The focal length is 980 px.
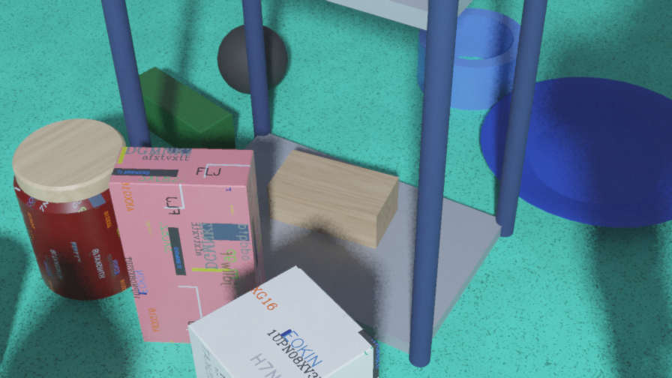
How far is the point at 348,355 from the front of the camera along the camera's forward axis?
47.8 cm

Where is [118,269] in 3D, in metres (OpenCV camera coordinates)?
(-0.162, 0.060, 0.731)

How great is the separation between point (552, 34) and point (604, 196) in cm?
25.2

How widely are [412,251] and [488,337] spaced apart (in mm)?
93

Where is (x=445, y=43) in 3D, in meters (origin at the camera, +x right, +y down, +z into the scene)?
(0.057, -0.076, 0.514)

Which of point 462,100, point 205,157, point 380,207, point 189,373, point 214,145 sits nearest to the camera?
point 205,157

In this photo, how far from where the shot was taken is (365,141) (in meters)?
0.89

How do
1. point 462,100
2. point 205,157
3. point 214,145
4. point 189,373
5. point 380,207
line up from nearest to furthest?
point 205,157 → point 189,373 → point 380,207 → point 214,145 → point 462,100

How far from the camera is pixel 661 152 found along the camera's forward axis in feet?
2.82

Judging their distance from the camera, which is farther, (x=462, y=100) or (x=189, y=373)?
(x=462, y=100)

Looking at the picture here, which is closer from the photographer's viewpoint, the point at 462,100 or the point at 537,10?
the point at 537,10

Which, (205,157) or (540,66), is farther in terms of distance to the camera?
(540,66)

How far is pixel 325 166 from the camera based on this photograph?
0.79 metres

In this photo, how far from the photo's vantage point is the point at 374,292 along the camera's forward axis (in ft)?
2.41

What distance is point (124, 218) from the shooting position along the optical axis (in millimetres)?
633

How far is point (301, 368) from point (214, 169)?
188 mm

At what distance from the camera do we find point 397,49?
0.99 m

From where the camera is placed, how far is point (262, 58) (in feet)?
2.70

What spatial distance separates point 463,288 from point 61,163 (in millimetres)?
308

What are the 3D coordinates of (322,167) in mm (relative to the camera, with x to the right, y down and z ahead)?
(-11, -17, 788)

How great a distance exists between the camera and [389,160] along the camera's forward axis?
0.86 m

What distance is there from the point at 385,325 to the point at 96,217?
0.22m

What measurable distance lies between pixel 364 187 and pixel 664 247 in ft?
0.80
